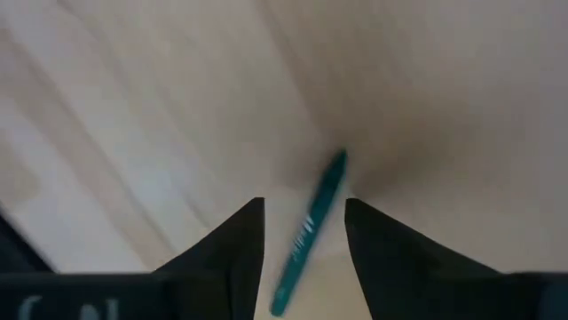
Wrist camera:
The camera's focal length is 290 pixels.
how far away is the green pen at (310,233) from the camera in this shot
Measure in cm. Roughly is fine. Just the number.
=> 12
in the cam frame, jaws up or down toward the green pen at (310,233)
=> down
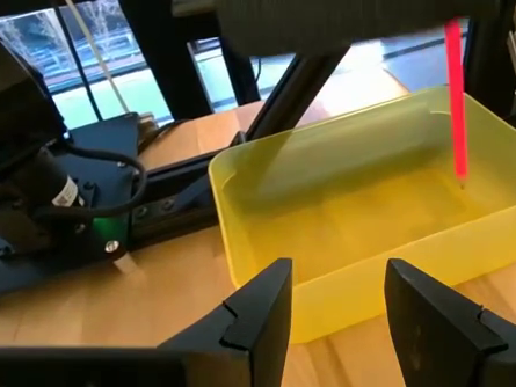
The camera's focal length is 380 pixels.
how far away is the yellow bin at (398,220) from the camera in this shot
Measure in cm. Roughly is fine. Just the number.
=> 28
